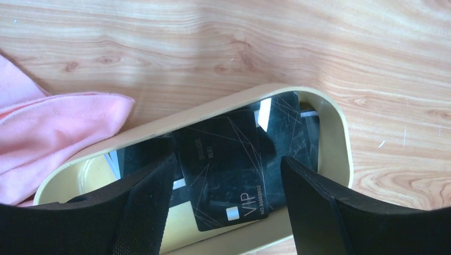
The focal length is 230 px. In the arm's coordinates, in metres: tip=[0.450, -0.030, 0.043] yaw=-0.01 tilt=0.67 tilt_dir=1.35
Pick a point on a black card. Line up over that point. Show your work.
Black card: pixel (219, 158)
Spot straight below the gripper: (227, 156)
Offset right in the picture ≈ -0.005 m
Offset up in the picture ≈ -0.002 m
Picture right, in the arm's axes = (cos(yaw), sin(yaw)) = (cos(-0.01), sin(-0.01)) = (1.000, -0.010)
Picture up, in the arm's axes = (-sin(yaw), cos(yaw)) = (0.010, 1.000)
Move = offset right * picture right + offset up * picture up = -0.005 * (1.000, -0.010) + (-0.002) * (0.010, 1.000) = (-0.005, -0.002) m
Goal = tip + move = (0.450, -0.030) + (-0.005, -0.002) = (0.445, -0.032) m
Distance to move = sqrt((-0.005)^2 + (-0.002)^2) = 0.005 m
Lined up to begin with (within 0.02 m)? 0.005 < 0.02, so yes
